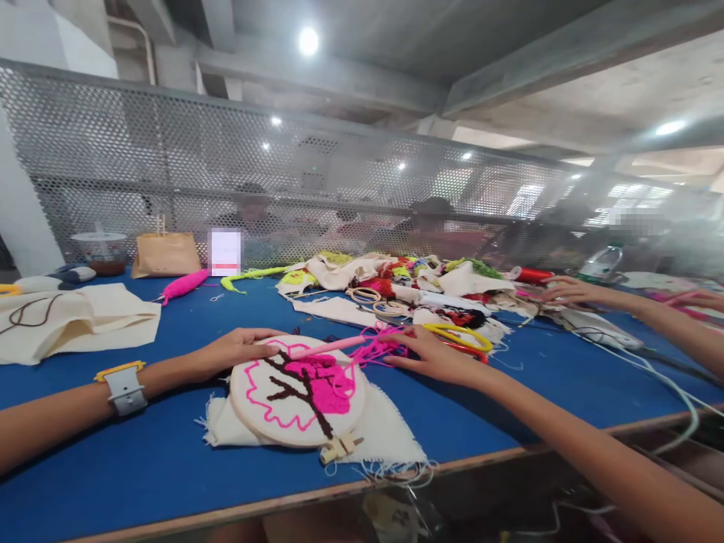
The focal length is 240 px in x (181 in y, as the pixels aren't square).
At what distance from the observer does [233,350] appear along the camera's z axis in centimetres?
24.4

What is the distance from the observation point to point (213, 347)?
244mm

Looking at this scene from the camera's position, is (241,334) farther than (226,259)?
No

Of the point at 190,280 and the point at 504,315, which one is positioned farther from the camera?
the point at 504,315

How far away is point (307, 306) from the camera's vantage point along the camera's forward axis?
1.646 ft

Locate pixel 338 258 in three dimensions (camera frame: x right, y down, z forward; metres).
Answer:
(-0.072, -0.050, 0.709)

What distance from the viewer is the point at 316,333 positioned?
1.309 feet

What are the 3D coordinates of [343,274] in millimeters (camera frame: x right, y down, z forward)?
(-48, 11, 606)

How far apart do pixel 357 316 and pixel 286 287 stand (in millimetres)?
200

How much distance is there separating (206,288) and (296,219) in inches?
29.79

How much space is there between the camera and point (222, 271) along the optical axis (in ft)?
1.88

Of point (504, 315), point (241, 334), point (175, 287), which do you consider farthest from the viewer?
point (504, 315)

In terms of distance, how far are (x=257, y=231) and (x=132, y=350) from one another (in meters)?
0.94

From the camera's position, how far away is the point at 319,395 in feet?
0.84

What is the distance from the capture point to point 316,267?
0.64m

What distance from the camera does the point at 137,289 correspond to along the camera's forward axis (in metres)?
0.45

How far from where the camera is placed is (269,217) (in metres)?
1.10

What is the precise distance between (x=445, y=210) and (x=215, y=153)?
3.27 m

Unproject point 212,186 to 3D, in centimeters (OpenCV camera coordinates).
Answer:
(-235.1, -180.5, 341.3)

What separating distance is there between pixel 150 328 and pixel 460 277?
0.70 meters

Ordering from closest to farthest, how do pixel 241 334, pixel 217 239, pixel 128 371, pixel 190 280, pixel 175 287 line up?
pixel 128 371
pixel 241 334
pixel 175 287
pixel 190 280
pixel 217 239

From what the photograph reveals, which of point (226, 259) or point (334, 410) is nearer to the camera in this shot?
point (334, 410)

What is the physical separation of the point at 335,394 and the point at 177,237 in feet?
1.87
